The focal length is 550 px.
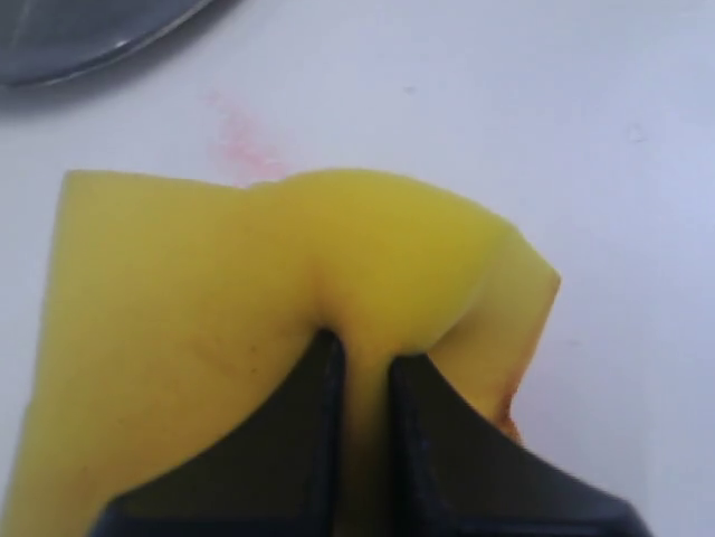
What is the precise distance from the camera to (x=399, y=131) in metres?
0.197

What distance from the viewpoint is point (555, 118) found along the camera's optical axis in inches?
7.32

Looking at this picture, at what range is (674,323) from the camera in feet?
0.535

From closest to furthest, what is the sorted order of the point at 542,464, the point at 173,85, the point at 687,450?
the point at 542,464 < the point at 687,450 < the point at 173,85

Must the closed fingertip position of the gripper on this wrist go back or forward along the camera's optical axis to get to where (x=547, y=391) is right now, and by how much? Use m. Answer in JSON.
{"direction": "forward", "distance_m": 0.046}

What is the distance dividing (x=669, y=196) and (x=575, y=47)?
60 millimetres

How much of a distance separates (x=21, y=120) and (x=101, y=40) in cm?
4.8

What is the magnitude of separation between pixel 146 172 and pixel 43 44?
0.089 meters

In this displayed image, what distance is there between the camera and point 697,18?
185mm

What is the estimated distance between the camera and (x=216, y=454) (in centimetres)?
6.9

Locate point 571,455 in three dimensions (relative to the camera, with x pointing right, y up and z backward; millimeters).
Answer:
(62, -61, -160)

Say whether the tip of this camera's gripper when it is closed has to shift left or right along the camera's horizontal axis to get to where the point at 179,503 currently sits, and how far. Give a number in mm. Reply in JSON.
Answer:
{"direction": "left", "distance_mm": 19}

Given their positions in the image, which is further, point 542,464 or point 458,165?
point 458,165

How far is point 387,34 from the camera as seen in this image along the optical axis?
0.209 m

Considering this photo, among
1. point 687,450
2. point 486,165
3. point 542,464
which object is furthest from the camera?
point 486,165

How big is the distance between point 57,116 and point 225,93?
76 mm

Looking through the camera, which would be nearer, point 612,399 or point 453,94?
point 612,399

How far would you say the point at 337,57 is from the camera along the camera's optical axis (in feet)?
0.691

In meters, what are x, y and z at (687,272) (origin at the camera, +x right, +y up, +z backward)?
(0.099, -0.008, -0.166)

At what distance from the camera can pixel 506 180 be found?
18.4 centimetres

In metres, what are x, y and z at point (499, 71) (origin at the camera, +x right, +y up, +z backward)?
(0.050, 0.061, -0.195)

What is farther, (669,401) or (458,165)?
(458,165)

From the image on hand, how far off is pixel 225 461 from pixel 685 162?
168 mm

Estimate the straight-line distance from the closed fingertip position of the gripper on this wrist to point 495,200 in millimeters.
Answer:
91

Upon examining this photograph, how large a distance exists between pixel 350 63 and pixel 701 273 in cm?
13.7

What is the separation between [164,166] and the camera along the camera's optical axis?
0.216 m

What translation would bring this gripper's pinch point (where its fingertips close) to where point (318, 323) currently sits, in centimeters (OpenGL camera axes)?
(-1.0, 1.7, -0.1)
